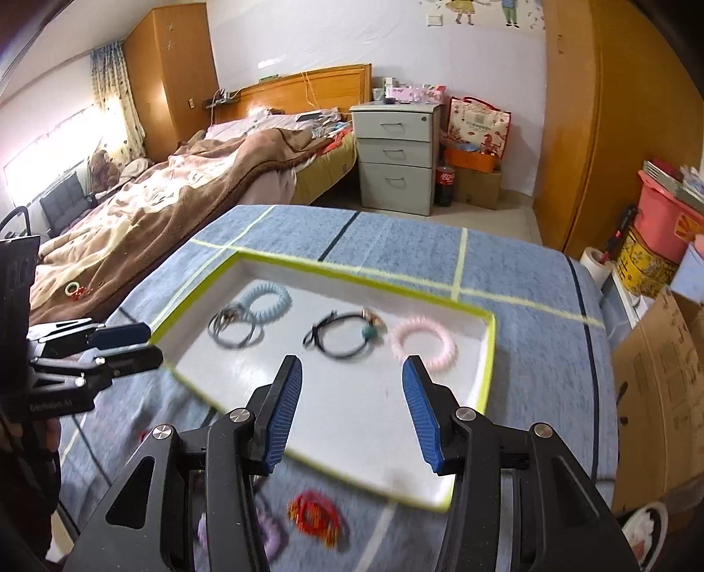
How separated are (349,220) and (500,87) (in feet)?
4.933

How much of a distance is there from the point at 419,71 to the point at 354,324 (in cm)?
167.3

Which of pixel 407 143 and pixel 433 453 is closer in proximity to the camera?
pixel 433 453

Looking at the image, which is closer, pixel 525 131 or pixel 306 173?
pixel 306 173

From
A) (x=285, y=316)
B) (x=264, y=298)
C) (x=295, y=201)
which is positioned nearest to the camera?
(x=285, y=316)

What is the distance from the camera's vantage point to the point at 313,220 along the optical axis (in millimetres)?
385

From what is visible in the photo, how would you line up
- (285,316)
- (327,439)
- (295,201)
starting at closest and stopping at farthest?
(327,439) < (285,316) < (295,201)

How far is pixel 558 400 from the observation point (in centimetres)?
16.0

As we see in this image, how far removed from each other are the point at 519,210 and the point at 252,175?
1.485 metres

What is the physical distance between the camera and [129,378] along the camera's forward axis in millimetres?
211

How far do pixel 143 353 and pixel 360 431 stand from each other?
16.1 centimetres

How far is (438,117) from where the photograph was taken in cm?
109.4

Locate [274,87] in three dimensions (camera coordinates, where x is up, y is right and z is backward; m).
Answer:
(1.500, -0.545, -1.476)

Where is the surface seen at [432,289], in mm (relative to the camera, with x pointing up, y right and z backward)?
(6, 84, -266)

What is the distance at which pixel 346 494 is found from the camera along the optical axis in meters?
0.142

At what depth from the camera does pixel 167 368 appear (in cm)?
22.0

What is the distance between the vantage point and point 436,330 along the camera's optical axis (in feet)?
0.723

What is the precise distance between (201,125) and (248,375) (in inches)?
96.90

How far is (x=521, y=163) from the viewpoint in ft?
4.158

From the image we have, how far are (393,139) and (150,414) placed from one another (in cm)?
132.6

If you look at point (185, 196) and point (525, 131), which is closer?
point (185, 196)

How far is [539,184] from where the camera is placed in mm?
1181

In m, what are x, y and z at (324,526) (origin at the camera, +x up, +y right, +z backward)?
(-0.139, -0.016, -0.118)
